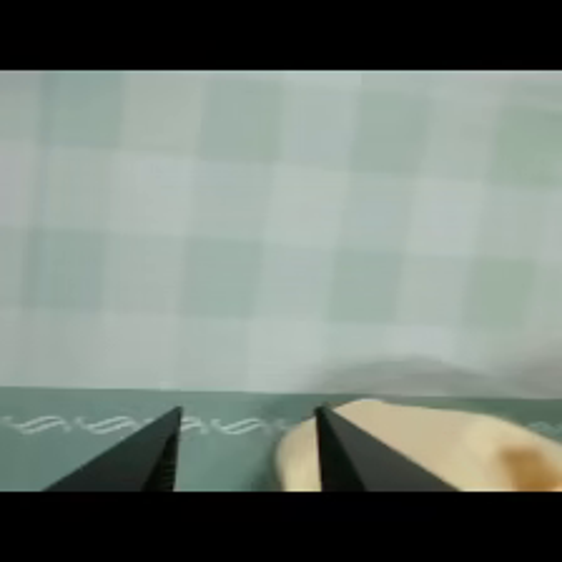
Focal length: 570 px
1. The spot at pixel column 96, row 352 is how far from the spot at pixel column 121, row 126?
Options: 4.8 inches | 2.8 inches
4.8 inches
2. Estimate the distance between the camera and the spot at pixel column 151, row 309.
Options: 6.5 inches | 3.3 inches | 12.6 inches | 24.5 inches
12.6 inches
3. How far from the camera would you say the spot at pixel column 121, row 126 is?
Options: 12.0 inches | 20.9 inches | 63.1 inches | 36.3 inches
12.0 inches
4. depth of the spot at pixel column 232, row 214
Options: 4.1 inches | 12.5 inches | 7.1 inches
12.5 inches
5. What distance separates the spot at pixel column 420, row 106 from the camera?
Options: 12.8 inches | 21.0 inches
12.8 inches
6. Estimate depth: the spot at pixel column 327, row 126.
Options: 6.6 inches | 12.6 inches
12.6 inches
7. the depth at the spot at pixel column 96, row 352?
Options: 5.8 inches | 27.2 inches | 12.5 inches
12.5 inches
